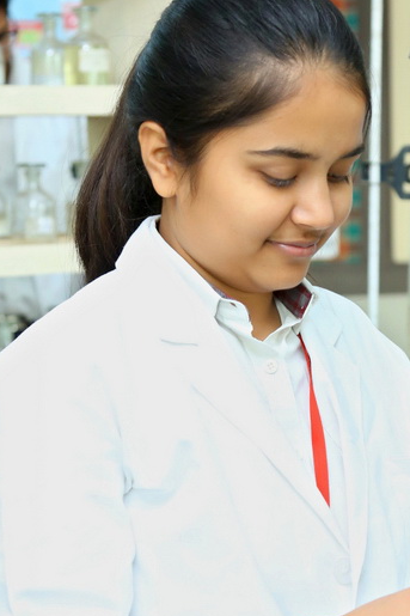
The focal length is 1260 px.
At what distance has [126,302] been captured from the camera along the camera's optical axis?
109 cm

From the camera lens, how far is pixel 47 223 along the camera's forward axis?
2437 mm

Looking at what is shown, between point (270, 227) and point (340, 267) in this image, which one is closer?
point (270, 227)

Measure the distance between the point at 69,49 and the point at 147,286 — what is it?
1406 millimetres

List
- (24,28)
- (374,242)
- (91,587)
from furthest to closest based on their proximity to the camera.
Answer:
(24,28) > (374,242) > (91,587)

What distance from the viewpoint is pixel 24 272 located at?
7.59 ft

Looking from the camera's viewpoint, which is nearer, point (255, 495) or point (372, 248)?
point (255, 495)

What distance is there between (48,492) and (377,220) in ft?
5.17

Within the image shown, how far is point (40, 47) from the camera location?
2.44 meters

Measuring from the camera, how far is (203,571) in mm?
1023

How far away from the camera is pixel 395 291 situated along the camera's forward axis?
3.55 m

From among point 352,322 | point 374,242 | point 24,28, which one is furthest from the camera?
point 24,28

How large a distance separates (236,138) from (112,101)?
1327 mm

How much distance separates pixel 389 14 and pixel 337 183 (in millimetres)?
2590

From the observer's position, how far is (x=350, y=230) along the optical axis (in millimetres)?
3555

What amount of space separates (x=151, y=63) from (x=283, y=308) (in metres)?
0.26

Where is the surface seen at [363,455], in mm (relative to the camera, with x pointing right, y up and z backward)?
(147, -136, -1159)

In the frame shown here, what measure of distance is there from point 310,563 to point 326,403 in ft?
0.54

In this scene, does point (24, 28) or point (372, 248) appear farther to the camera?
point (24, 28)

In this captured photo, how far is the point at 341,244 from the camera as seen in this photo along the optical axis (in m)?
3.55

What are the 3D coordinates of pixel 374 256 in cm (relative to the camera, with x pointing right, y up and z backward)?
(33, 10, -247)

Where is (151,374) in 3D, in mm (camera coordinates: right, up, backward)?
(-45, -56, -1054)

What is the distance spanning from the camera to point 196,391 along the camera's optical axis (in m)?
1.07
